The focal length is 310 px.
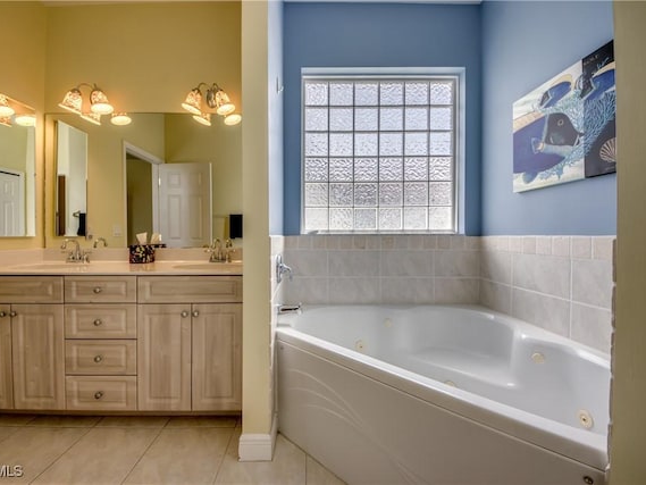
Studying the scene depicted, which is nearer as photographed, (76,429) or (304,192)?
(76,429)

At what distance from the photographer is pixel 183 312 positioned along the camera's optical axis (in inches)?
66.2

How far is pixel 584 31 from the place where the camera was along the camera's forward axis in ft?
4.91

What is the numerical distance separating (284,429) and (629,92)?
1.81 meters

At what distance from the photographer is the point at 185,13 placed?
221cm

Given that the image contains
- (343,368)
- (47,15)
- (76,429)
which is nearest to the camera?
(343,368)

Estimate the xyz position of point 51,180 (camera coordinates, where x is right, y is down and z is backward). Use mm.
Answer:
(-2001, -459, -2191)

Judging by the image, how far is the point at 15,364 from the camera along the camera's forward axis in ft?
5.41

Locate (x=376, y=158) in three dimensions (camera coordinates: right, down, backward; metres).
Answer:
(0.41, -0.65, -2.44)

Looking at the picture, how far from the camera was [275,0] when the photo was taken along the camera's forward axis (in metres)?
1.75

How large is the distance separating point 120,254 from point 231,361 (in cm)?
126

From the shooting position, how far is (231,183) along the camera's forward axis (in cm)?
223

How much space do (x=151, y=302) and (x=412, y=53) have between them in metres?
2.44

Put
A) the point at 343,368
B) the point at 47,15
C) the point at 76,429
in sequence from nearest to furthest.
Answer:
the point at 343,368, the point at 76,429, the point at 47,15

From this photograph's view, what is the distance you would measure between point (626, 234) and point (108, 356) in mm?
2141

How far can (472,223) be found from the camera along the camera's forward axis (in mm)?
2354

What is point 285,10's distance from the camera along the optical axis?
7.45ft

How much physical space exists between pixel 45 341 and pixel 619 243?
240 centimetres

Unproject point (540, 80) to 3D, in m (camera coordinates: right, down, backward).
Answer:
(1.18, -0.88, -1.76)

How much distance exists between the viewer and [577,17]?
153 centimetres

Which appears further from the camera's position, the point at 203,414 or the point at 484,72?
the point at 484,72

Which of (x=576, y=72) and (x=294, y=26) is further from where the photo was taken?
(x=294, y=26)

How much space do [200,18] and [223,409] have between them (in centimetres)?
262
